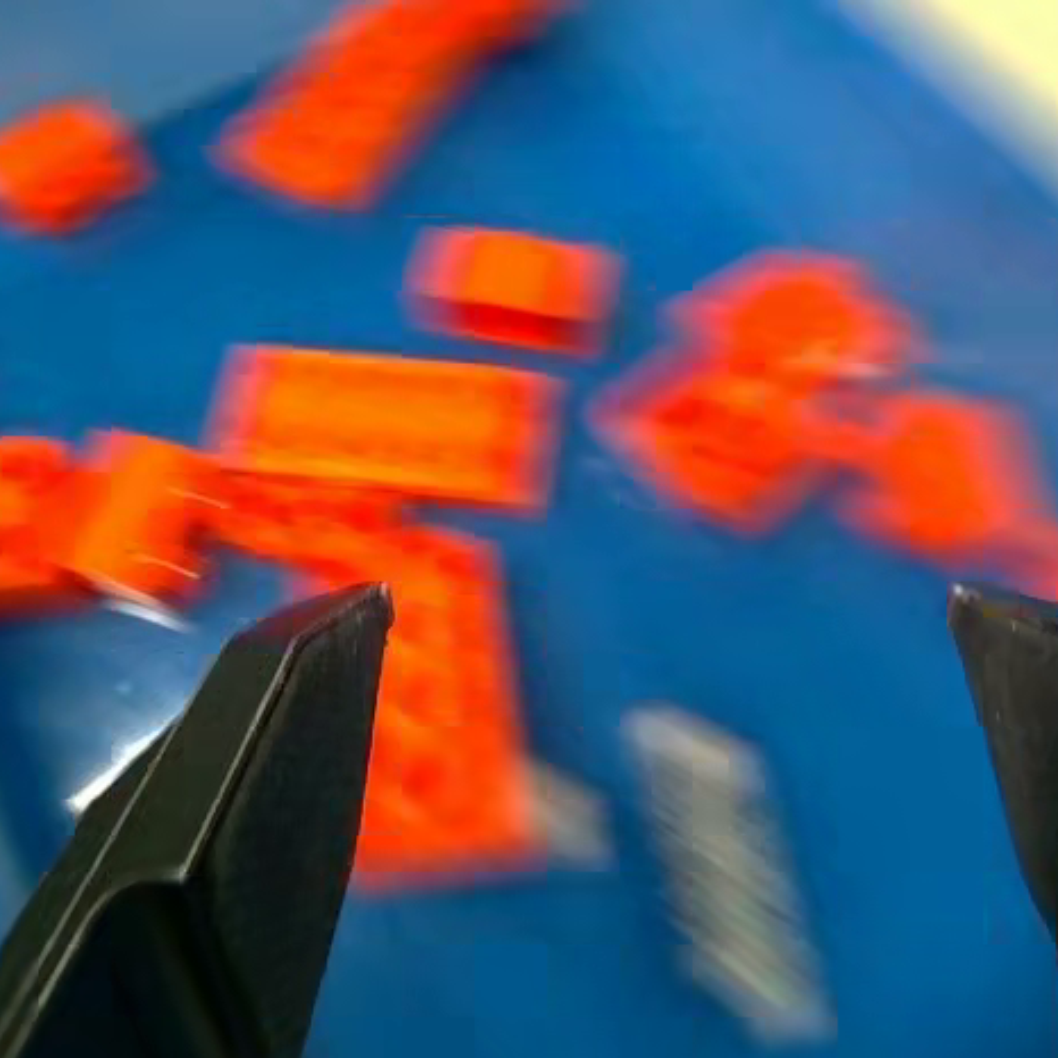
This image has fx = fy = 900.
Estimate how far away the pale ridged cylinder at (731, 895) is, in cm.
14.2
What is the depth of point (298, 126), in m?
0.222
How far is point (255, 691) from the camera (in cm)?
7.2
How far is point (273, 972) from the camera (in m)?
0.068
